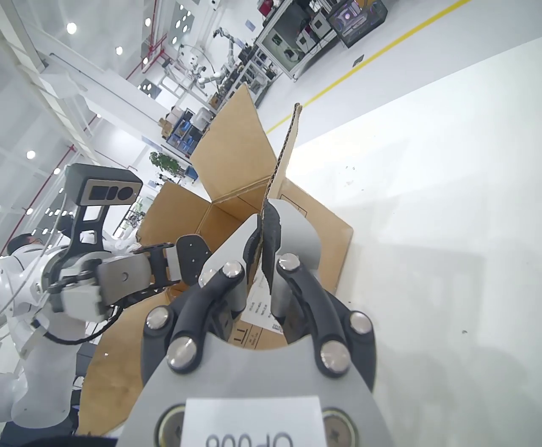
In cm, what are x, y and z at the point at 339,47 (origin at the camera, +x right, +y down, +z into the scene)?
(102.8, -221.5, 252.5)

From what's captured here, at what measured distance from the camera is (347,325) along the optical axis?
6.7 cm

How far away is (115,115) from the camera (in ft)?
18.39

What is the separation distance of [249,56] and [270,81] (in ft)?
2.75

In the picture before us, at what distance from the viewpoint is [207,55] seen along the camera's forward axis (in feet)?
18.20

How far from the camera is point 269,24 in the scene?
2781 millimetres

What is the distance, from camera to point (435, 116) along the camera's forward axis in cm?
29.5

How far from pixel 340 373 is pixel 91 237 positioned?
0.993ft

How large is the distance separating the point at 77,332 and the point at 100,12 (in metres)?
7.32

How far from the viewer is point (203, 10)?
5162 mm

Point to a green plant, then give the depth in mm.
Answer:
[162, 164], 6884 mm

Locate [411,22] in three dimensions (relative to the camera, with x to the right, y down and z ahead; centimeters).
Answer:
(128.4, -165.2, 152.7)

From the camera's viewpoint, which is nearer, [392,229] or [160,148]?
[392,229]

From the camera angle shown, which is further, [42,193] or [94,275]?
[42,193]

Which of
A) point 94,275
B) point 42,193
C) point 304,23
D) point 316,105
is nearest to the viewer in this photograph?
point 94,275

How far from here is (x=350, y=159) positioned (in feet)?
1.35

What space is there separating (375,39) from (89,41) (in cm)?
666.7

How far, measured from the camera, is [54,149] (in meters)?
6.30
